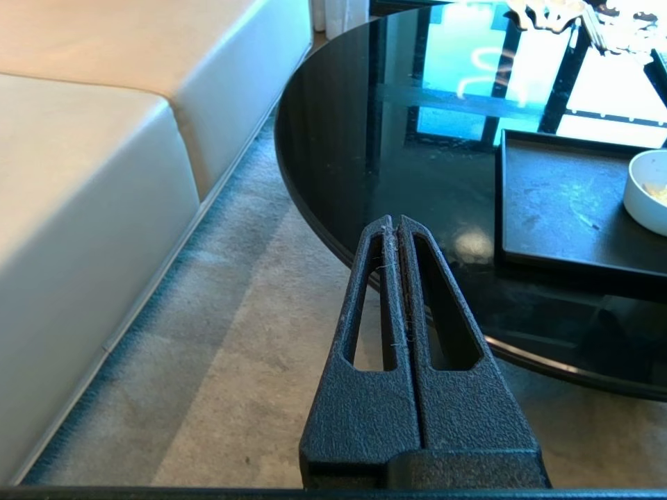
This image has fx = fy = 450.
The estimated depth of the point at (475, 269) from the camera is 48 cm.
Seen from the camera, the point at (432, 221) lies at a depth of 53 cm.
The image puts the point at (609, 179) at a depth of 57 cm.
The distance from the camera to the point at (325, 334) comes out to 95 cm.
